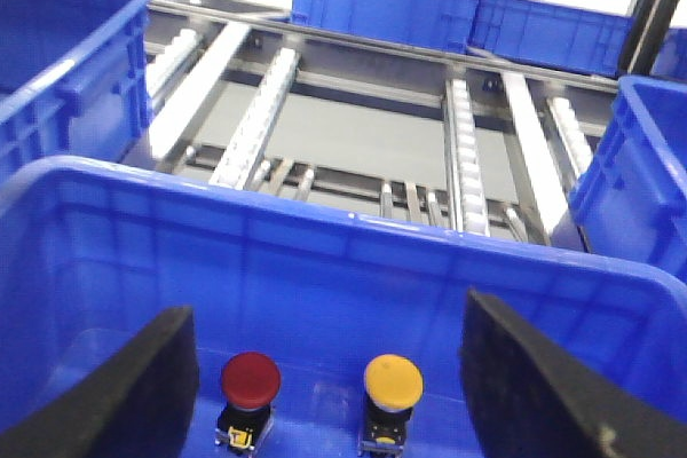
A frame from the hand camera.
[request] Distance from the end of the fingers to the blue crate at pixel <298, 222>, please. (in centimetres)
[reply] about 25.3 cm
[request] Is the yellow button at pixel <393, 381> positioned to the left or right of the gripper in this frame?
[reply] right
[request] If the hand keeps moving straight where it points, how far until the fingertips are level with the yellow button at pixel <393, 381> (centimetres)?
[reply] about 20.7 cm
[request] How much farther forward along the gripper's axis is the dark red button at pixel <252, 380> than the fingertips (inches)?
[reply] about 7.8 in
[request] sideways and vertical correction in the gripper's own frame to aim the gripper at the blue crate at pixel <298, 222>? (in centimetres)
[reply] left 1.7 cm; down 8.0 cm
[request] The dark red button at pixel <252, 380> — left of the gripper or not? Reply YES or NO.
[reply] YES
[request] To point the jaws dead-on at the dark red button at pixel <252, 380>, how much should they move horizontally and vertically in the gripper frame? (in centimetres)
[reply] left 4.6 cm; down 17.3 cm
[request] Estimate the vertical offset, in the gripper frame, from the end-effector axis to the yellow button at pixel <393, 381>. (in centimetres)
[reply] down 18.0 cm
